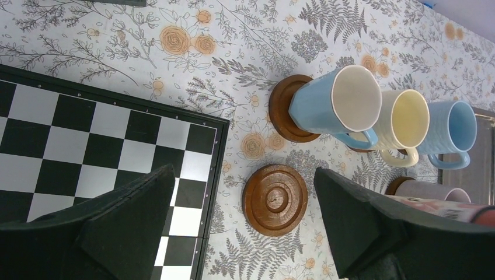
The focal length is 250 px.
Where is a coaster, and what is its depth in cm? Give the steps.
Position in the image: (275, 191)
Edges: (274, 164), (274, 236)
Size in the image = 236 − 164 = 72 px
Actual size ≈ 10.8 cm
Depth = focal length × actual size / size in the image = 250 × 10.8 / 72 = 37.5 cm
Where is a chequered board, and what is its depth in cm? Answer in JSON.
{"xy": [81, 144], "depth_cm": 27.2}
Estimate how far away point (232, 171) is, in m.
0.36
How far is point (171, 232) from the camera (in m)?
0.31
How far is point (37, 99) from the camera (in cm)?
25.8
